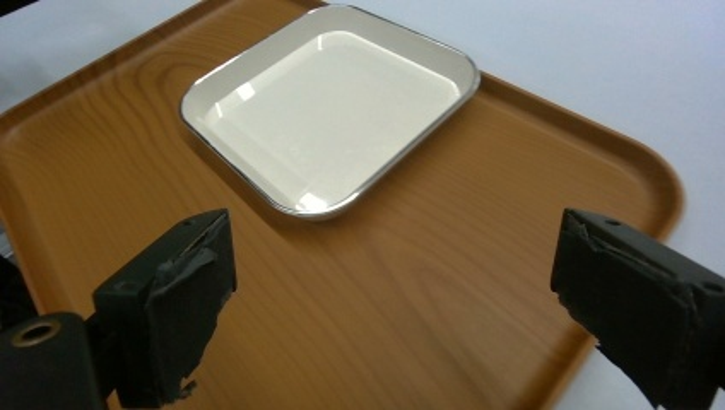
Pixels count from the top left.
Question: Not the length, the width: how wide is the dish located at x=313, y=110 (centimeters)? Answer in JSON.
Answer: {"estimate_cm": 15.1}

